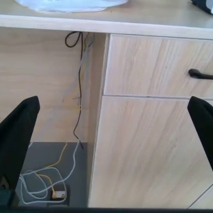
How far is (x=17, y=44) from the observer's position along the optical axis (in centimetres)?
84.5

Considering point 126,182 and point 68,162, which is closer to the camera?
point 126,182

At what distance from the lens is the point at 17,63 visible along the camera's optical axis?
0.900m

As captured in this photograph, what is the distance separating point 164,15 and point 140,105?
0.178 metres

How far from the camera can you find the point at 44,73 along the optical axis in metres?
0.946

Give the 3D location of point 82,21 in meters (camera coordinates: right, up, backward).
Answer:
(-0.036, 0.126, -0.292)

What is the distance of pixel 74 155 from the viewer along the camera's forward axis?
1217 millimetres

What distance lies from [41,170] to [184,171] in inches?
32.58

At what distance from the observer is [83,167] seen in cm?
117.3

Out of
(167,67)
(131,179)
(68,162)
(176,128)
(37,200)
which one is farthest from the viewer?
(68,162)

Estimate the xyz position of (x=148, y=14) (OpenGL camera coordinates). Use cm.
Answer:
(7.3, 16.0, -34.4)

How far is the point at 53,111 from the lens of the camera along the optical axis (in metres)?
1.113

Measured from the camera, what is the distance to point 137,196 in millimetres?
766

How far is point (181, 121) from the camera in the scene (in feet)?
1.541

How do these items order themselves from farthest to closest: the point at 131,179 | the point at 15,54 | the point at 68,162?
the point at 68,162 > the point at 15,54 > the point at 131,179

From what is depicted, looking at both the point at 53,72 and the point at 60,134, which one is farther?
the point at 60,134

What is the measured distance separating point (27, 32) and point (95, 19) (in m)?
0.628

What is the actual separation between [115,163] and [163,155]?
5.60 inches

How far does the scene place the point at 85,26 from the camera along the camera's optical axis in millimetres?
296

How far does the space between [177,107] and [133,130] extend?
0.117m

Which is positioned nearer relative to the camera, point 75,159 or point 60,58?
point 60,58

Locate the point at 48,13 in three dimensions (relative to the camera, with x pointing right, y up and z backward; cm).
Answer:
(-8.8, 14.3, -30.0)
